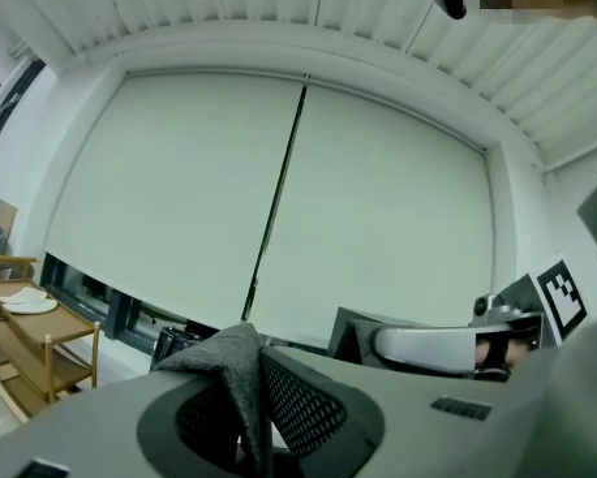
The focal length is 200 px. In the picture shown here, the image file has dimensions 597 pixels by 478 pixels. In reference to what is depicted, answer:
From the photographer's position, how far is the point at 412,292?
1.106 meters

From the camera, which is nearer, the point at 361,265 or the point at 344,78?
the point at 361,265

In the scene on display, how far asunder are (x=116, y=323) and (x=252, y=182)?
4.101 feet

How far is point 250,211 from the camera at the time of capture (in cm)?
104.3

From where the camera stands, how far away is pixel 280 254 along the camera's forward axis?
1028 millimetres

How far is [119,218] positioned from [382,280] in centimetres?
164.2

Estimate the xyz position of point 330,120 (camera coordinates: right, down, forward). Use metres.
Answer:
(0.239, -0.804, 1.249)

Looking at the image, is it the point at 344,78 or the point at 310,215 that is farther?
the point at 344,78

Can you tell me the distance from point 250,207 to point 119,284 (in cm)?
92.9

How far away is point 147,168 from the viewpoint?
1.004 meters

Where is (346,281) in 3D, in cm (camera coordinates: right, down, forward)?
(25.9, 22.9, 105.4)

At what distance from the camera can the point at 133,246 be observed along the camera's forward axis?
90.5 centimetres

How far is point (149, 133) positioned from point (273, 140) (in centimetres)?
90.0

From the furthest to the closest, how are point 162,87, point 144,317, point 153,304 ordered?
point 144,317 → point 162,87 → point 153,304

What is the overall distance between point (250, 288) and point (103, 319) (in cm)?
113.5

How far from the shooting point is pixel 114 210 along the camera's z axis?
92.1 centimetres

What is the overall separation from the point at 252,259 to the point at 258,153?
2.114ft

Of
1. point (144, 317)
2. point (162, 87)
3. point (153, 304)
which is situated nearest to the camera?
point (153, 304)

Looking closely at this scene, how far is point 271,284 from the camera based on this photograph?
3.253 feet

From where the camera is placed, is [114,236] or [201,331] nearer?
[114,236]

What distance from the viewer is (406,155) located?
128.8 cm

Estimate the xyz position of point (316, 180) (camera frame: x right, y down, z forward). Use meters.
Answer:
(0.107, -0.342, 1.140)

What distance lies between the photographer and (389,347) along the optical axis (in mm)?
134
